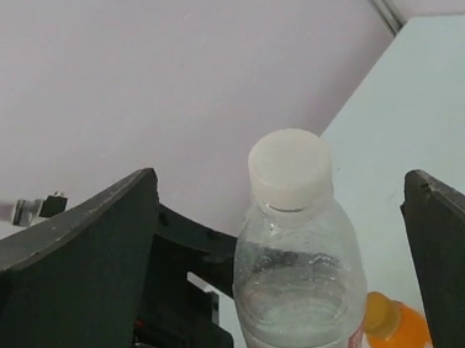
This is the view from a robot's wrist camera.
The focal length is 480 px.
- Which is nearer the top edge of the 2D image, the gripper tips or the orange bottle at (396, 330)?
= the gripper tips
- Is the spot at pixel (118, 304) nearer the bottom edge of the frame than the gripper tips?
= yes
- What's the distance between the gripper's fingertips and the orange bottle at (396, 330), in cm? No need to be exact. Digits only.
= 38
